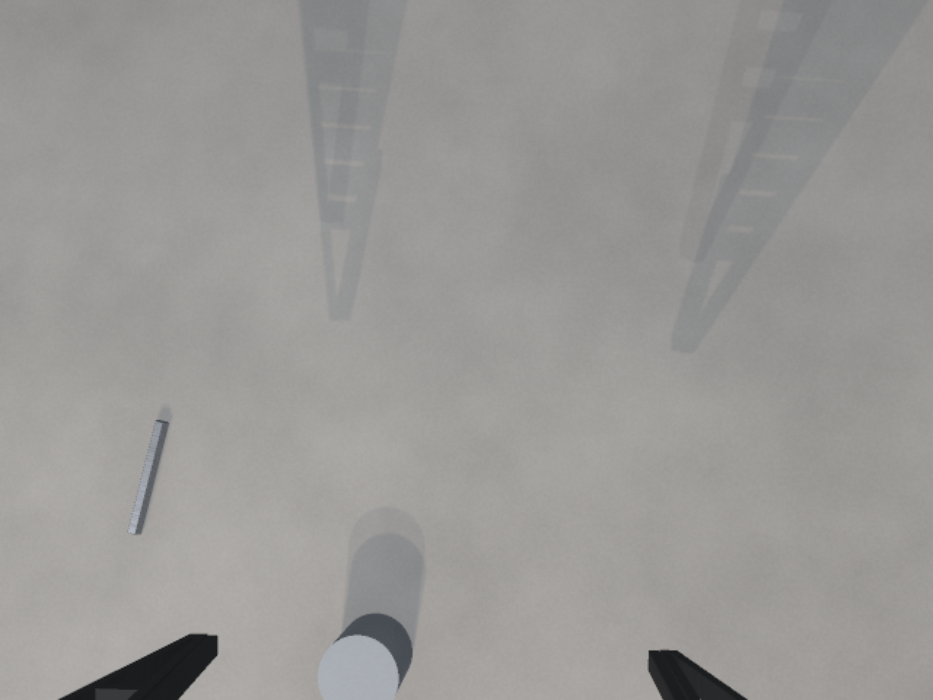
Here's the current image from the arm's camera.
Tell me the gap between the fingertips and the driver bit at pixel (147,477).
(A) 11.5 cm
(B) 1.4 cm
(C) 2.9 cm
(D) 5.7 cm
A
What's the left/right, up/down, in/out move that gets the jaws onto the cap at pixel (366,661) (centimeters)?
2.0 cm to the left, 2.0 cm down, 4.2 cm forward
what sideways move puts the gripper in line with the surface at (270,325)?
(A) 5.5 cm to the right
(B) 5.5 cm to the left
B
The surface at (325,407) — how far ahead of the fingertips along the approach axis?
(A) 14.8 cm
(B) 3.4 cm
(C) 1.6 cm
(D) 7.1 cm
D
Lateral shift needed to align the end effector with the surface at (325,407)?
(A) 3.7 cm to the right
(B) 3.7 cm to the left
B
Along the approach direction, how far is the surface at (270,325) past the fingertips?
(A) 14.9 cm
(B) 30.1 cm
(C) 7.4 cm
C
